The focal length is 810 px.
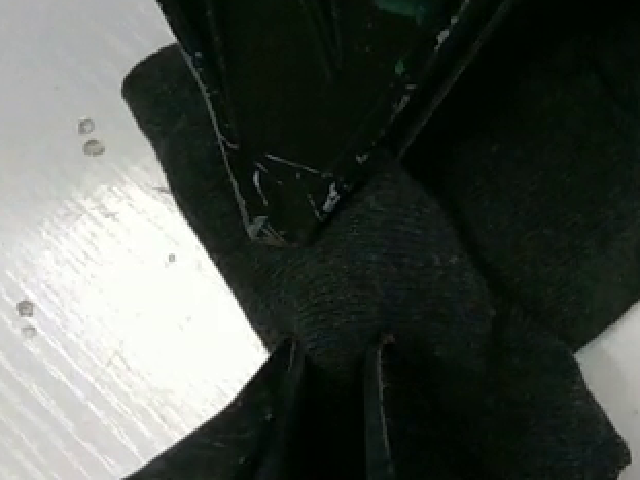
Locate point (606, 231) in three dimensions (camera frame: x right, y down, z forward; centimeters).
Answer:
(5.3, -0.2, 14.8)

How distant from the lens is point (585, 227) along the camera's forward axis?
0.487 feet

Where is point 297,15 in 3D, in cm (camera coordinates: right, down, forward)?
(-0.3, -3.2, 11.5)

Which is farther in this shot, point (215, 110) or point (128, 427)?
point (128, 427)

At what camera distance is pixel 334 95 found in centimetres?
11.9

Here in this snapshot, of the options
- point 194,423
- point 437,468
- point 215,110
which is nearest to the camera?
point 437,468

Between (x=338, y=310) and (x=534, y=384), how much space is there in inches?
1.52

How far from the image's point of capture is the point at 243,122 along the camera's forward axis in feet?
0.43

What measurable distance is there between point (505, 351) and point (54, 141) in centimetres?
10.9

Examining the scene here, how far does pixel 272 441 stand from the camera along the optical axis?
0.10 metres

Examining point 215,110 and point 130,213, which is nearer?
point 215,110

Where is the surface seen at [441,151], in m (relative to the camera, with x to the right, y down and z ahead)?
(0.023, -0.017, 0.152)

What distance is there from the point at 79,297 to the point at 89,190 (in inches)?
0.93

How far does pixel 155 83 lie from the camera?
0.15m

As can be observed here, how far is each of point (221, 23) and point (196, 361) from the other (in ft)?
0.26

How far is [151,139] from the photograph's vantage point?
159mm

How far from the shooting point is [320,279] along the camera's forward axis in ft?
0.46

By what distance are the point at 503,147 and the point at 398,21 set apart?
0.166 ft

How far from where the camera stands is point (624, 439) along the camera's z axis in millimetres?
150

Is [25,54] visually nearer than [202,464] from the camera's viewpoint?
No

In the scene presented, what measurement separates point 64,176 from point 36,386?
0.154 feet

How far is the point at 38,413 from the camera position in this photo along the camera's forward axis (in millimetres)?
181

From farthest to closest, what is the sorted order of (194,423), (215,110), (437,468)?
(194,423) → (215,110) → (437,468)
